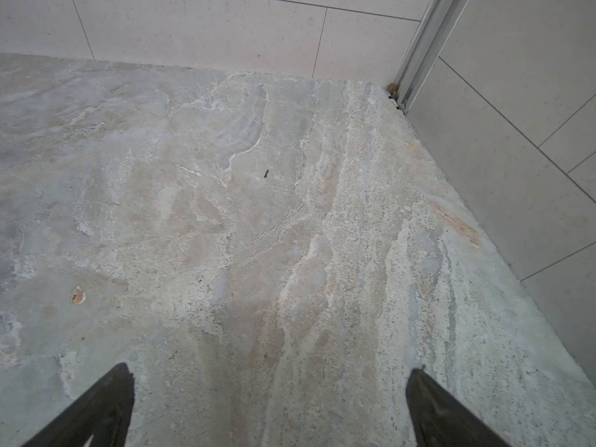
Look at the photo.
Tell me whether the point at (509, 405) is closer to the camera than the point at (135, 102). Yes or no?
yes

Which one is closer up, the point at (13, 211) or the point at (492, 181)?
the point at (13, 211)

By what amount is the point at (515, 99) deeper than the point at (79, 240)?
115 mm

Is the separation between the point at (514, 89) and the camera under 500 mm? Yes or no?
yes

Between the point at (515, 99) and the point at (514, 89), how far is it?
9 mm

